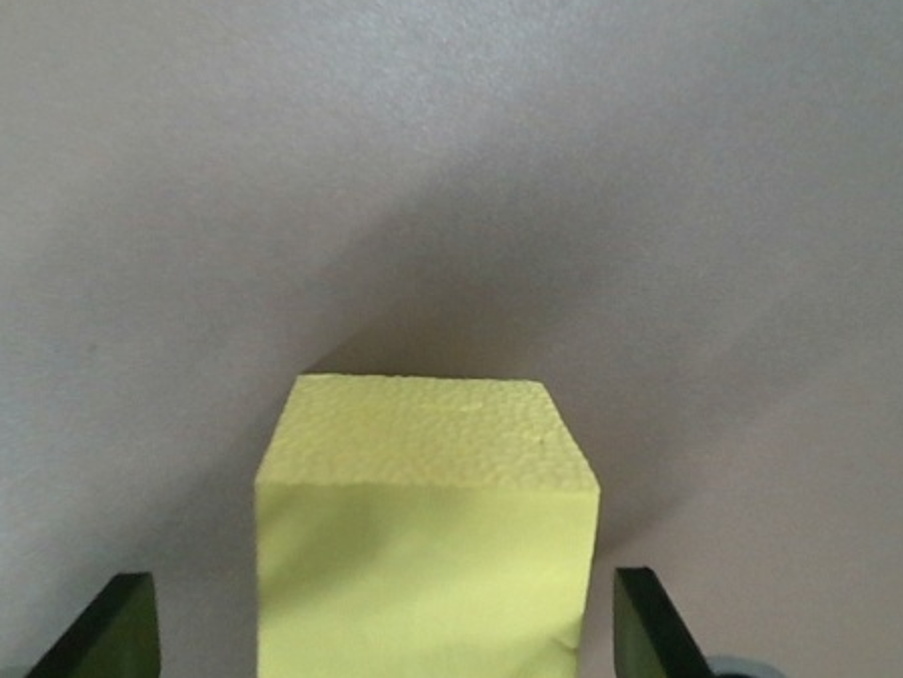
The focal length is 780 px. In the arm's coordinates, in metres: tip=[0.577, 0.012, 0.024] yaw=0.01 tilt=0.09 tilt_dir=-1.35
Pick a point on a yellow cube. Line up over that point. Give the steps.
Yellow cube: pixel (424, 598)
Going straight down, the gripper lands at: (387, 580)
Gap right in the image ≈ 0.007 m
Gap up in the image ≈ 0.016 m (measured parallel to the ground, though from here the point appears below the landing spot)
Image right, in the arm's axes = (cos(yaw), sin(yaw)) = (cos(0.01), sin(0.01)) = (1.000, 0.010)
Image up, in the arm's axes = (-sin(yaw), cos(yaw)) = (-0.010, 1.000)
Move = gap right × image right + gap up × image up = 0.007 × (1.000, 0.010) + 0.016 × (-0.010, 1.000) = (0.007, 0.016) m
Target = tip + move = (0.577, 0.012) + (0.007, 0.016) = (0.584, 0.028) m
Distance to move = √(0.007² + 0.016²) = 0.017 m
Lined up already (within 0.02 m)? 0.017 < 0.02, so yes
